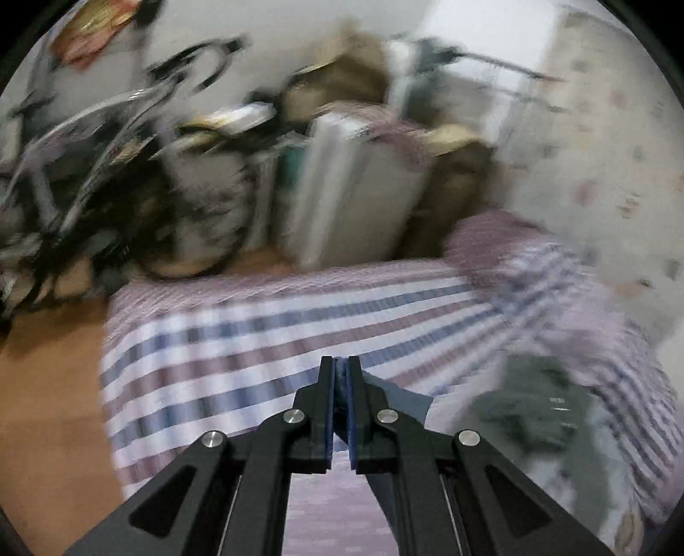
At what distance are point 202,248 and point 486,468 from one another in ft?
4.00

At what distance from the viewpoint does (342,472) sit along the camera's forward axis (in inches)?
9.60

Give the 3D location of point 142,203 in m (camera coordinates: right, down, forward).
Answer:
(-0.750, -0.358, 0.762)

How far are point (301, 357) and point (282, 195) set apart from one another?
3.263 ft

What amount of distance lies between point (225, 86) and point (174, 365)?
128.7 centimetres

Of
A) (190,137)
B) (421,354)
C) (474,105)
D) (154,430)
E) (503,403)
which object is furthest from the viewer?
(474,105)

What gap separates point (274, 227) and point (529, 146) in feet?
4.43

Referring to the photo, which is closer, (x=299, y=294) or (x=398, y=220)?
(x=299, y=294)

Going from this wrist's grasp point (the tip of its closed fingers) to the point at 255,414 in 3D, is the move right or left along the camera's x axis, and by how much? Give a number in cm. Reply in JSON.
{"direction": "left", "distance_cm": 9.2}

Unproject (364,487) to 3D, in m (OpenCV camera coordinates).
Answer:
(0.030, 0.212, 0.235)

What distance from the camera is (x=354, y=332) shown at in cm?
41.1

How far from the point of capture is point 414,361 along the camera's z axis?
414mm

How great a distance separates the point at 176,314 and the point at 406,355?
36.8 cm

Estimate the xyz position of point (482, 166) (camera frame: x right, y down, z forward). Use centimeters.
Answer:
(69.5, -62.1, 100.4)

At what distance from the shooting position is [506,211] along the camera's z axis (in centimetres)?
88.8

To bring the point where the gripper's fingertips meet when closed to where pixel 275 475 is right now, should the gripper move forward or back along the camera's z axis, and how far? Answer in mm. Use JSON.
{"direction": "back", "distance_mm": 77}

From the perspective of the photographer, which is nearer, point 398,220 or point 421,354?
point 421,354

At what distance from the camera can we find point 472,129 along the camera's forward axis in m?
0.97

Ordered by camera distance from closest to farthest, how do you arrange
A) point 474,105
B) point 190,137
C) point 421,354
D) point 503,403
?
1. point 503,403
2. point 421,354
3. point 190,137
4. point 474,105

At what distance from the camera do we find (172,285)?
380mm

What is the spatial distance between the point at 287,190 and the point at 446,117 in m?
0.85

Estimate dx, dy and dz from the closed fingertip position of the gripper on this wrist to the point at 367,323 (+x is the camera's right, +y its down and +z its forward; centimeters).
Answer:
(5.1, 1.0, 31.0)

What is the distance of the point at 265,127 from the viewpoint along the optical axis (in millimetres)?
1003

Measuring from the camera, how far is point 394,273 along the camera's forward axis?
57.8cm

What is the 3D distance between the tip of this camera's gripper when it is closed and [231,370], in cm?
21.6

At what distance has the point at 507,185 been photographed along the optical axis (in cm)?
100.6

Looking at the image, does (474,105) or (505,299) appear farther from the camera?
(474,105)
